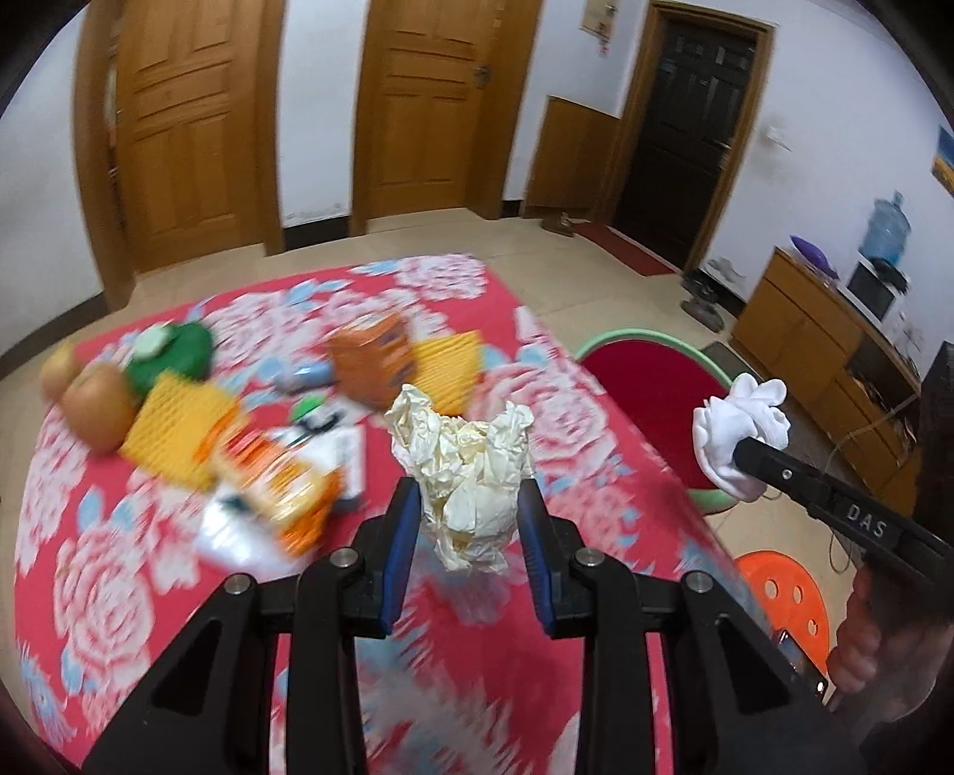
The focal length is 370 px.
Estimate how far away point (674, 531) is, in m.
0.216
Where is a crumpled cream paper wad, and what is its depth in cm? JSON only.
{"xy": [462, 462], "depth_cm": 12.4}
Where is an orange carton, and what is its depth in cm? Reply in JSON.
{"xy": [373, 364], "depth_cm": 22.5}
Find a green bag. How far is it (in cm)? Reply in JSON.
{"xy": [179, 355], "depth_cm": 22.9}
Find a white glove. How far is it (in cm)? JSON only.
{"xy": [740, 436], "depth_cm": 15.9}
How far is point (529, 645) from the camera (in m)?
0.159
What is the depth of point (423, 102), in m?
1.553
